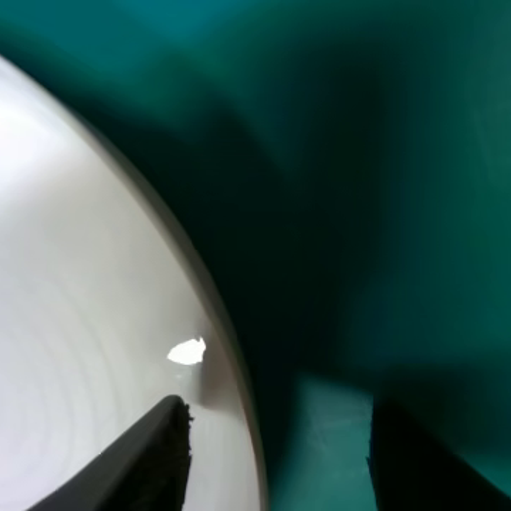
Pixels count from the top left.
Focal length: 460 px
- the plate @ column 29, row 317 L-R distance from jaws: Left: 56 mm
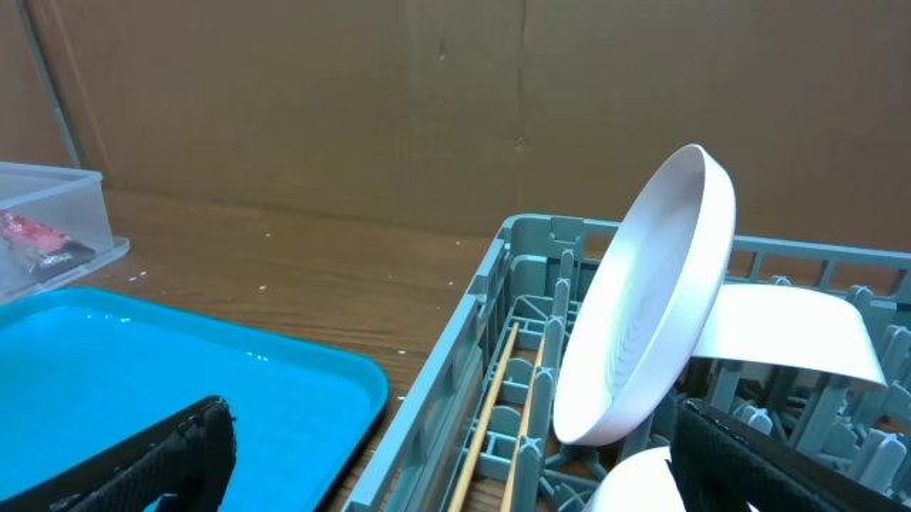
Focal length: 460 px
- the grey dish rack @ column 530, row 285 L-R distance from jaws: Right: 75 mm
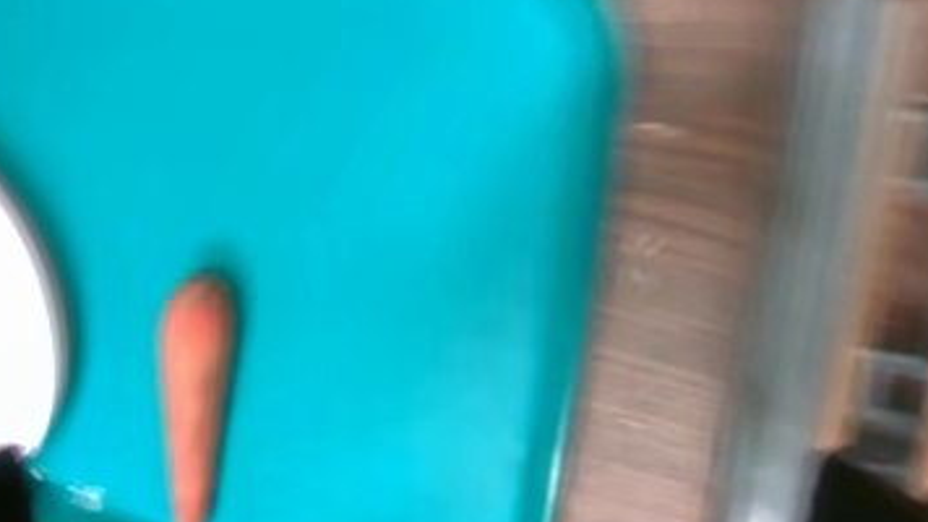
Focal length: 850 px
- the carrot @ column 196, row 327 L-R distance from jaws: Left: 87 mm
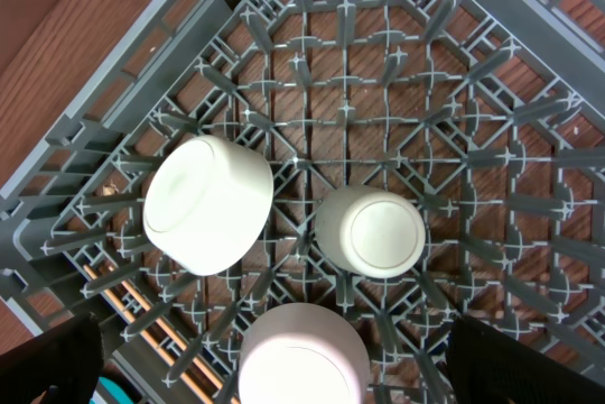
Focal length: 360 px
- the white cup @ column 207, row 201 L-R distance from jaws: Left: 48 mm
